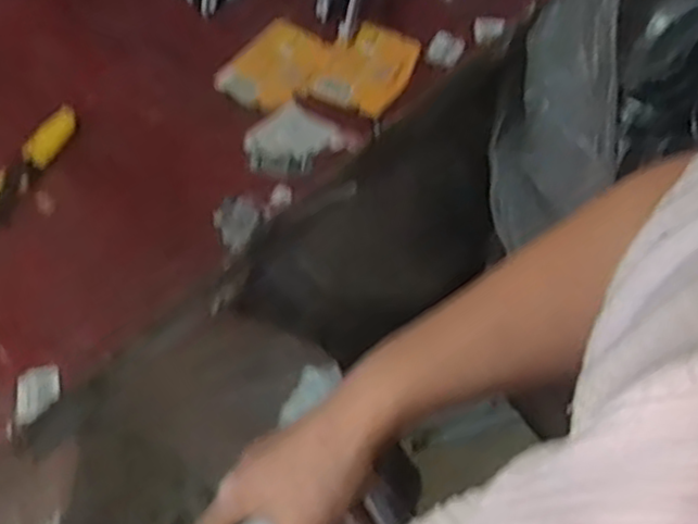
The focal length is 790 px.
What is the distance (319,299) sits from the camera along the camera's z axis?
1.121 metres

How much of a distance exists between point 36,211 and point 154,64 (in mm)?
177

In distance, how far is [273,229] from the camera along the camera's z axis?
619mm

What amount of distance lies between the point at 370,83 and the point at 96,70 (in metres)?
0.242

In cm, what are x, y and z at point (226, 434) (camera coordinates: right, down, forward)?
(-12.6, 17.5, 77.6)

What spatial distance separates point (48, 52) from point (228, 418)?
0.379 meters

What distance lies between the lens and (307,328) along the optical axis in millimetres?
1128

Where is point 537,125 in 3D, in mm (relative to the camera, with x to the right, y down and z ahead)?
(177, -128, 769)

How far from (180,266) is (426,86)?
30.8 centimetres

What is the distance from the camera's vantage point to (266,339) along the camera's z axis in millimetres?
776

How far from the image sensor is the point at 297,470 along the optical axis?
403mm

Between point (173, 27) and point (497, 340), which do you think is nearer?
point (497, 340)

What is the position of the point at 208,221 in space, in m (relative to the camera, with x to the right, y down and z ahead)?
(-0.111, -0.031, 0.614)

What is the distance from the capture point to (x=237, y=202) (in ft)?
2.068

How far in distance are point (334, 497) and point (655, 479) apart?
9.28 inches

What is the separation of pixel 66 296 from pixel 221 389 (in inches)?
9.15

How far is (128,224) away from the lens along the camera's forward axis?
608 mm

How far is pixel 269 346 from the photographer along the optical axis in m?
0.778

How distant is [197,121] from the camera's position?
2.191 feet
